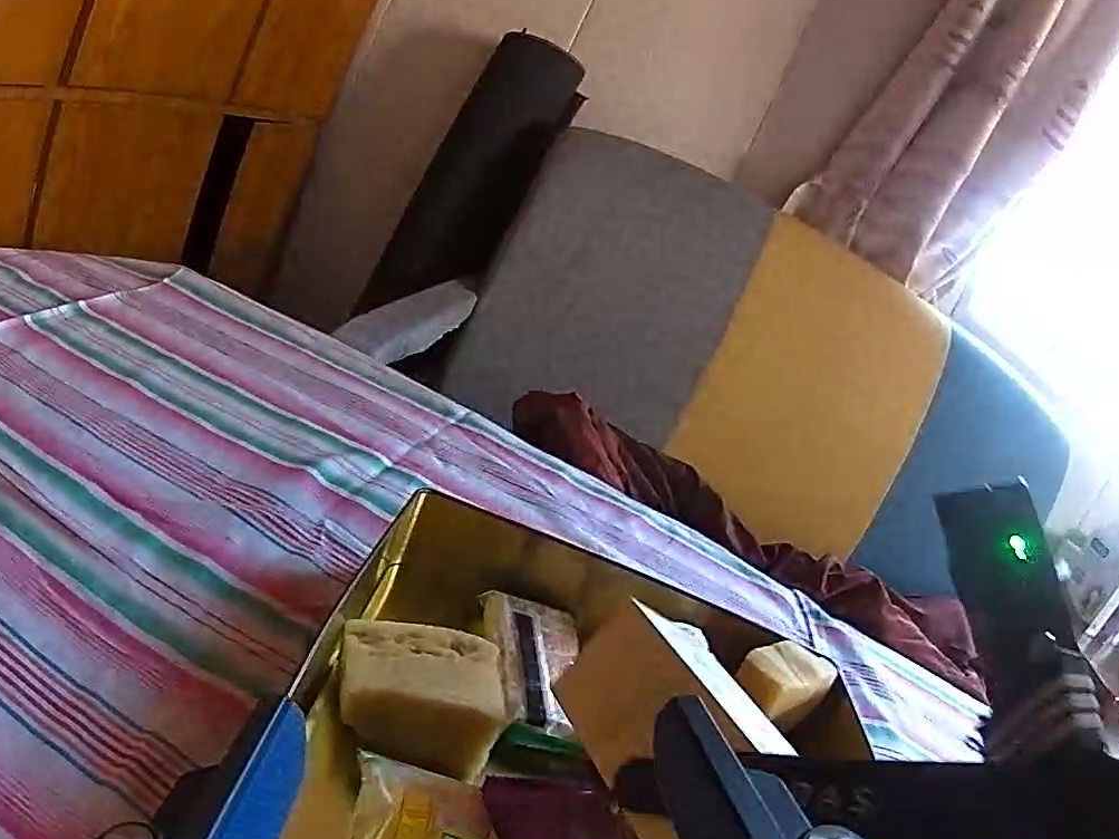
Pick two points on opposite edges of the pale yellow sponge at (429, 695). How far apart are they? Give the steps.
Real span: about 7.1 cm
Edges: (337, 666), (509, 721)
Apparent span = sqrt((509 - 337)^2 + (721 - 666)^2) = 181 px
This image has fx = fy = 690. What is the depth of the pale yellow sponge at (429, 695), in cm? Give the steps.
Distance from the camera = focal length * real span / apparent span = 690 * 7.1 / 181 = 27.1 cm
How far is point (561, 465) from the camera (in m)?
0.59
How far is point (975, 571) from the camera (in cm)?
14.5
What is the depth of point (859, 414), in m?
0.99
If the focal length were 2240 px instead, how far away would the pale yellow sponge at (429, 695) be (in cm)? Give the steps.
Distance from the camera = focal length * real span / apparent span = 2240 * 7.1 / 181 = 87.9 cm
